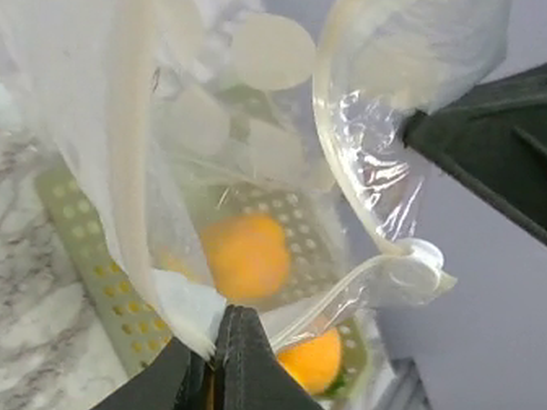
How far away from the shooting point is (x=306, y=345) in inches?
20.69

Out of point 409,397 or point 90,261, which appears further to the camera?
point 409,397

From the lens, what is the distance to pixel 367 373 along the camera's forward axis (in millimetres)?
580

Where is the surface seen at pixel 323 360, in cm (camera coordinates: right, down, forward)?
(4.1, 13.1, 53.2)

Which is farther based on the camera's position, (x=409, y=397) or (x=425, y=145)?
(x=409, y=397)

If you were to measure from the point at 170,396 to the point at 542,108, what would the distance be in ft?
0.543

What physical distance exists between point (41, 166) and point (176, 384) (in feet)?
1.225

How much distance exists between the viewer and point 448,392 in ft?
2.785

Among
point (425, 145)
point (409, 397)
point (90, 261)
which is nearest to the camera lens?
point (425, 145)

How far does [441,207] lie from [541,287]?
0.148m

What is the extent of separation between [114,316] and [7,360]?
0.080 metres

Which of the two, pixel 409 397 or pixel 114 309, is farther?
pixel 409 397

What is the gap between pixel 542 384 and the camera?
0.788m

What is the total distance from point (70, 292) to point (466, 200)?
49.9cm

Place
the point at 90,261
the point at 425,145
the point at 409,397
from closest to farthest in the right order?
the point at 425,145 < the point at 90,261 < the point at 409,397

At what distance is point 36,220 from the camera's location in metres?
0.418

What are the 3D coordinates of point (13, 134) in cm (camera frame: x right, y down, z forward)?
(-17.3, -4.7, 42.1)

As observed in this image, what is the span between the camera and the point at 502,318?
2.575 ft

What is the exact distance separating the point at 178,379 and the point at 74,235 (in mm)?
348

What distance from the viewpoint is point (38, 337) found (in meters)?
0.397

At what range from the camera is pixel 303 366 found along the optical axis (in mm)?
522

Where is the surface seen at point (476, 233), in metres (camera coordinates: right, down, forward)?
(0.241, 0.035, 0.767)

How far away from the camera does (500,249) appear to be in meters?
0.761
